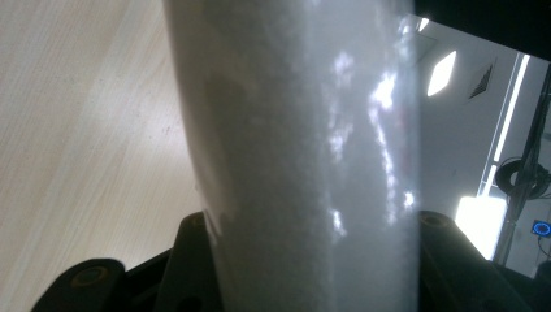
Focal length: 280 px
### Pixel [148, 55] and pixel [546, 111]: which of them is farther from the lens?
Pixel [546, 111]

### How much distance lies between pixel [73, 204] and pixel [113, 59], point to point?
About 12.2 cm

### Give me the direct distance from pixel [99, 232] to pixel [50, 154].
About 11.8 cm

